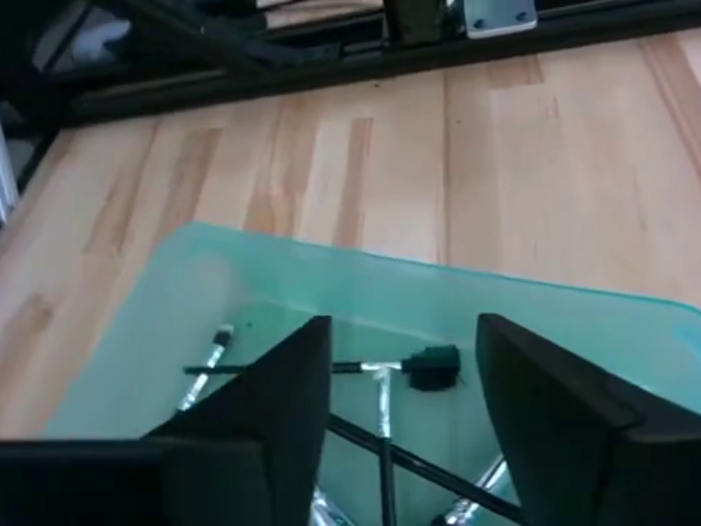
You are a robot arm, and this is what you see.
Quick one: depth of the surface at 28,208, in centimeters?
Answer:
41.9 cm
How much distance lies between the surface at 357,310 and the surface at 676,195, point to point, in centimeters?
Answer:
19.3 cm
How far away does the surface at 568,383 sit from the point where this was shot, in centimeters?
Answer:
7.3 cm
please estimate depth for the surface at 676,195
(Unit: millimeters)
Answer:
260 mm
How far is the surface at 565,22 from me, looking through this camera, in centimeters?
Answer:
33.8 cm
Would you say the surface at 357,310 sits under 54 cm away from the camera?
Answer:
yes
